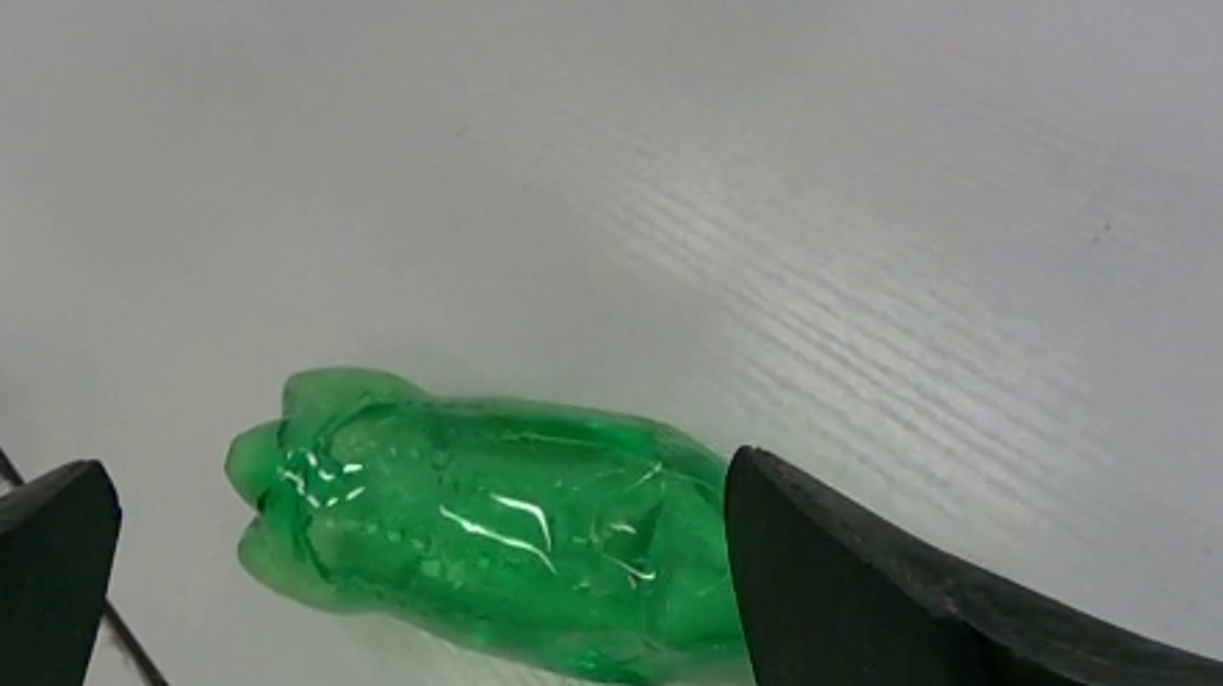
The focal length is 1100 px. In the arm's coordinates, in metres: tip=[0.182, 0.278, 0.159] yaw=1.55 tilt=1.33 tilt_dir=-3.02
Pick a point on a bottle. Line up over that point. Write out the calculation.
Bottle: at (552, 538)
Spot straight below the gripper: (665, 598)
Error right in the image ≈ -0.021 m
Error up in the image ≈ 0.014 m
Image right, in the arm's axes = (cos(yaw), sin(yaw)) = (cos(1.55), sin(1.55)) = (0.021, 1.000)
Image up, in the arm's axes = (-sin(yaw), cos(yaw)) = (-1.000, 0.021)
Move = error right * image right + error up * image up = -0.021 * (0.021, 1.000) + 0.014 * (-1.000, 0.021) = (-0.014, -0.021) m
Goal = tip + move = (0.182, 0.278) + (-0.014, -0.021) = (0.168, 0.257) m
Length of the move = sqrt((-0.014)^2 + (-0.021)^2) = 0.025 m
Already lined up (within 0.02 m)? 0.025 >= 0.02, so no
